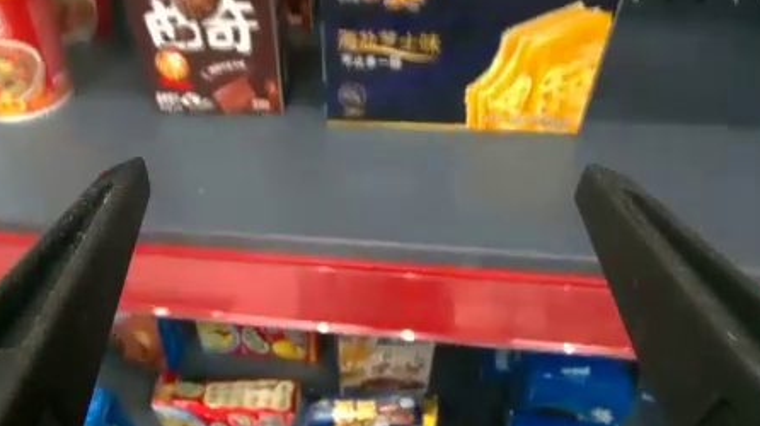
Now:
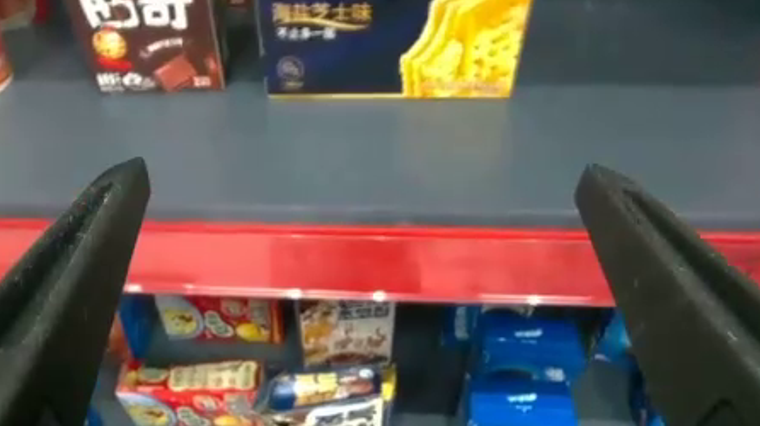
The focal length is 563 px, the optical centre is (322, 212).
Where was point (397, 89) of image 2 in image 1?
[460, 120]
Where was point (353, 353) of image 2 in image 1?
[391, 378]
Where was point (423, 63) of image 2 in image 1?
[489, 96]
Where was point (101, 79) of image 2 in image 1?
[160, 97]
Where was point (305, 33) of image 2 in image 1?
[370, 60]
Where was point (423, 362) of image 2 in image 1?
[462, 395]
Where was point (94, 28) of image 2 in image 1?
[157, 47]
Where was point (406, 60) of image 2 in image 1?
[472, 91]
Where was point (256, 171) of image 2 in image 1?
[314, 200]
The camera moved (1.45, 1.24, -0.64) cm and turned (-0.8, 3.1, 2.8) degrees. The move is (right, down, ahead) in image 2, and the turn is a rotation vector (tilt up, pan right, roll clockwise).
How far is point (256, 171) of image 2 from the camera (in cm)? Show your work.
Same point in image 1: (314, 200)
Lens distortion: small
Corrected for the turn = (314, 200) rotated by (0.8, -3.1, -2.8) degrees = (283, 193)
Disparity in x = 283 - 256 = 27 px
Pixels from centre = 283 - 322 = -39 px
Depth = (focal length × move right - pixels from centre × move ahead) / disparity = (563 × 1.45 - (-39) × (-0.64)) / 27 = (816.35 - 24.96) / 27 = 791.39 / 27 = 29.3 cm
